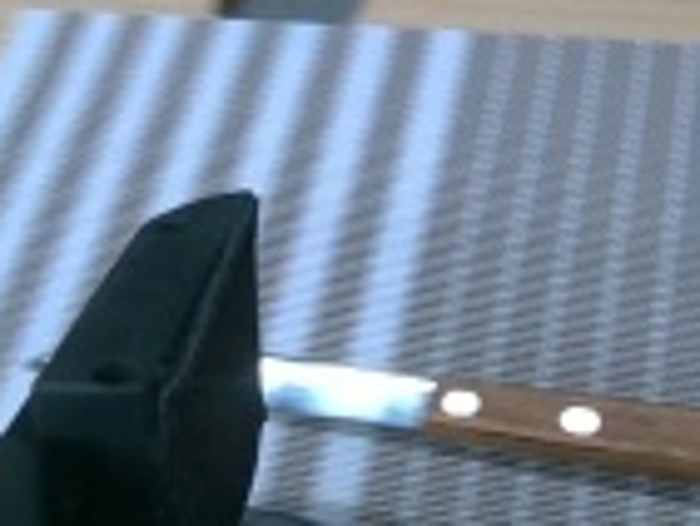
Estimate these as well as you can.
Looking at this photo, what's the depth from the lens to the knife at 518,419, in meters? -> 0.244 m
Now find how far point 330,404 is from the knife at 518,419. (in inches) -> 1.8 in
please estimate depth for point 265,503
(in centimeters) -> 25.7 cm
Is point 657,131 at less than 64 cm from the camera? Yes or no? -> yes
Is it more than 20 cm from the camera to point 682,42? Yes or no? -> yes
